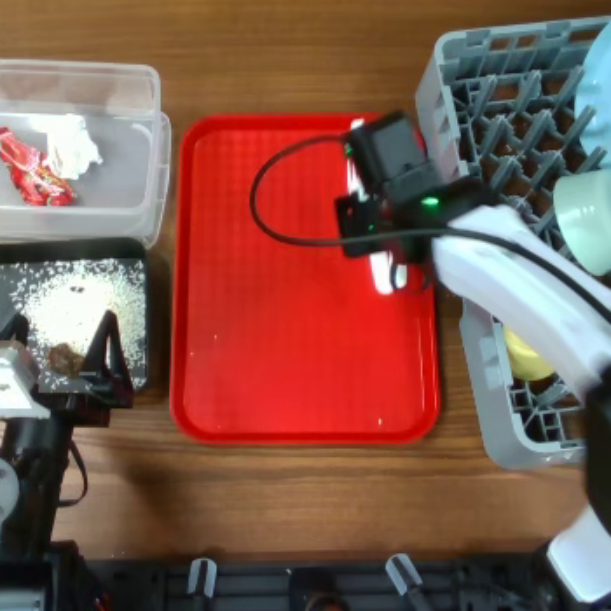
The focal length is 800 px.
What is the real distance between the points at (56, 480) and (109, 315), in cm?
15.2
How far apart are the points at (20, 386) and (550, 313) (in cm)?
44.3
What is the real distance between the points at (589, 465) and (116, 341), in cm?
42.2
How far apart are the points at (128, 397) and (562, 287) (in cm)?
39.0
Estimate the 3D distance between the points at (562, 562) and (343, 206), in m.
0.375
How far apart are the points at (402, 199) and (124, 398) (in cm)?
29.9
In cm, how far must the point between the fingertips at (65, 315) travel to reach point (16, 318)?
4.9
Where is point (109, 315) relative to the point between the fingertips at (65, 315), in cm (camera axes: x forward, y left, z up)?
-2.4, -4.6, 0.1
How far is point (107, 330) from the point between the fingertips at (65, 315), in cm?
5.9
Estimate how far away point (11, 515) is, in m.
0.591
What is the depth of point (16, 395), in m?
0.688
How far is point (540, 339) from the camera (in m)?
0.526
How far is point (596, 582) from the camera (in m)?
0.625
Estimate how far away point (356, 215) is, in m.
0.787
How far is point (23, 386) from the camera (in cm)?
69.0
